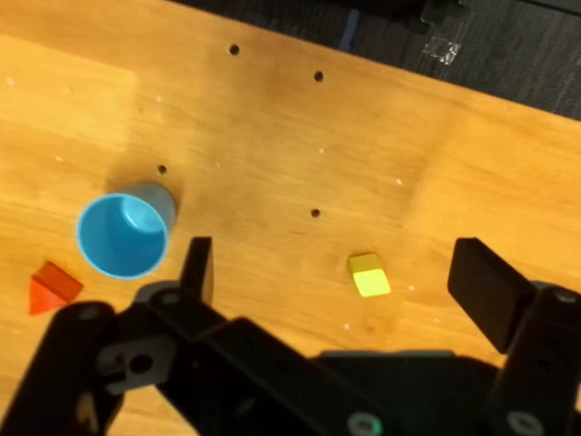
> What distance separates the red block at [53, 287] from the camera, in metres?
0.444
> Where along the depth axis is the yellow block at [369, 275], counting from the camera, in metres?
0.450
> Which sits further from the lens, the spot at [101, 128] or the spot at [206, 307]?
spot at [101, 128]
